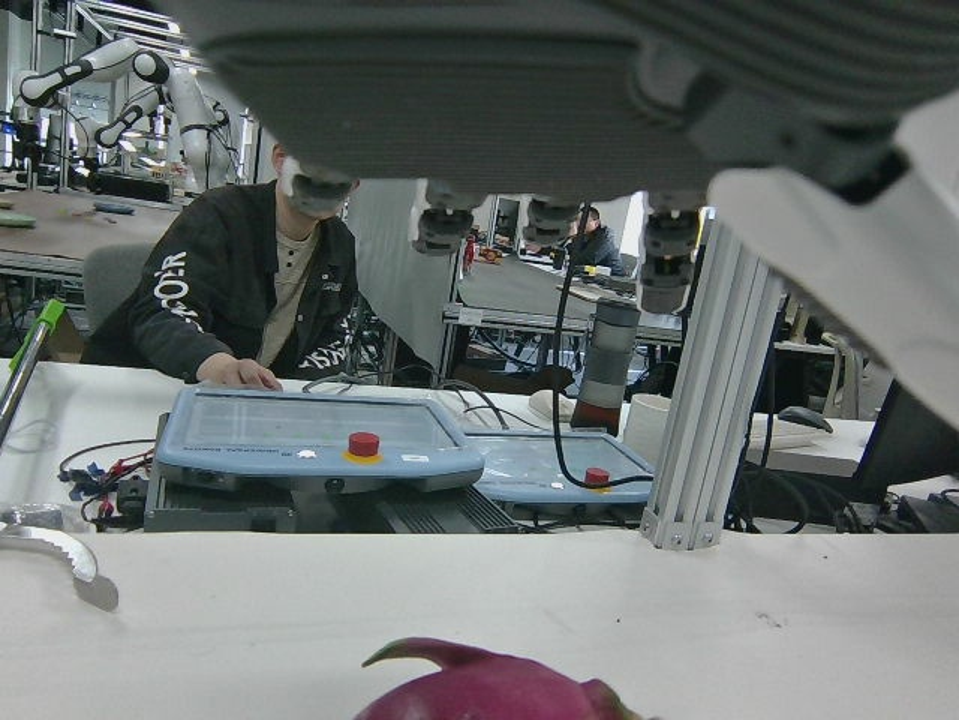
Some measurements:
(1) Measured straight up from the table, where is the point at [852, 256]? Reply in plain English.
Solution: It's 0.273 meters up.
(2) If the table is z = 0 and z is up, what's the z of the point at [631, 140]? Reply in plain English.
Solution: Its height is 0.281 meters.
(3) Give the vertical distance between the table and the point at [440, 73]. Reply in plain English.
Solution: It's 0.284 meters up.
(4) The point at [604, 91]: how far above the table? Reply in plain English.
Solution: Its height is 0.285 meters.
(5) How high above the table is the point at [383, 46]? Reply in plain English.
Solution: It's 0.285 meters up.
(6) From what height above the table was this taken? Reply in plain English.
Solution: The camera is at 0.274 meters.
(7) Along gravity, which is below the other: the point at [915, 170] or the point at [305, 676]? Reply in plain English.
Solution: It's the point at [305, 676].
